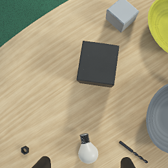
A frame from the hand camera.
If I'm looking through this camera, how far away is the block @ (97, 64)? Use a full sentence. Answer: The camera sees the block @ (97, 64) at a depth of 23.2 centimeters.
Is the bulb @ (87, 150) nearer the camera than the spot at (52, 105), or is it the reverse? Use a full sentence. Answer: Between the bulb @ (87, 150) and the spot at (52, 105), the one more in the foreground is the bulb @ (87, 150).
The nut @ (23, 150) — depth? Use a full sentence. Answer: Relative to the camera, the nut @ (23, 150) sits at a depth of 27.6 centimeters.
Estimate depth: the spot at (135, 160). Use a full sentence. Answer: The camera is separated from the spot at (135, 160) by 26.4 centimeters.
